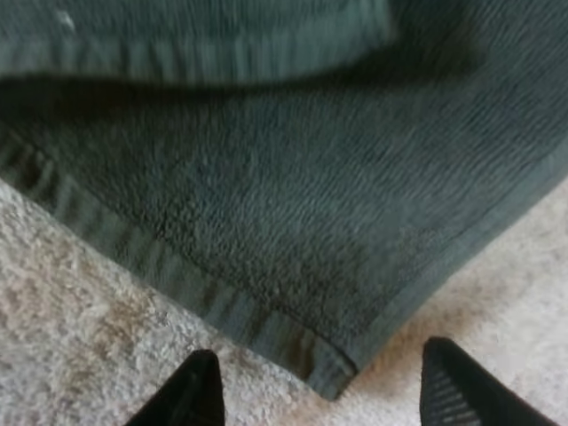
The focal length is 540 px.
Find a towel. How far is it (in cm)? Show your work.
Location: (267, 204)
Opposite edges: (31, 199), (539, 199)
Span in the image = 539 - 31 = 508 px
Real span ≈ 14.8 cm
Distance from the camera = focal length * real span / span in the image = 540 * 14.8 / 508 = 15.7 cm
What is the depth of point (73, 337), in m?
0.161
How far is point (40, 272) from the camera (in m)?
0.158
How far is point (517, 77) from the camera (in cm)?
15.9
